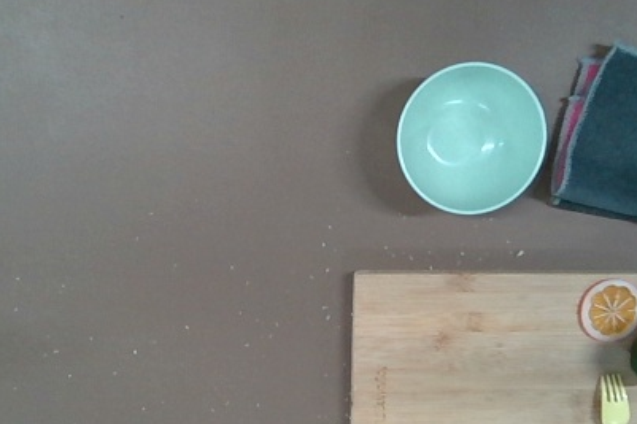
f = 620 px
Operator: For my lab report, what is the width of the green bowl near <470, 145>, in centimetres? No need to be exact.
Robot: 12cm
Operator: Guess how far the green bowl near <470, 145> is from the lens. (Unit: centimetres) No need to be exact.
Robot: 53cm
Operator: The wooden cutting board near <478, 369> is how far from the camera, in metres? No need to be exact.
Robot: 0.56m
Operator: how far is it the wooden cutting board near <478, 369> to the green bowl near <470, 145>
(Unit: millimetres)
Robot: 203mm
